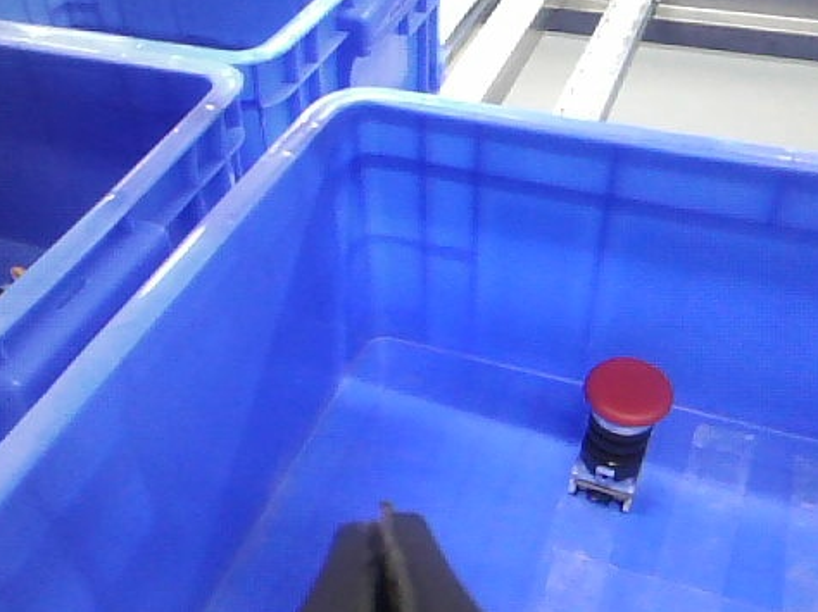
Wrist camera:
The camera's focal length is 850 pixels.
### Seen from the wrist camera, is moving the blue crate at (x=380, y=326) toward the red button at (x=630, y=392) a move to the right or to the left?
right

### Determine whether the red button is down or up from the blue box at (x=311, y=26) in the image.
down

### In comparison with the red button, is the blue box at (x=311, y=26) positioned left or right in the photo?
left

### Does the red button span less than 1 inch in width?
no

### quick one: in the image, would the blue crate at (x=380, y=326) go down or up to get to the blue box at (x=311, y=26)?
up

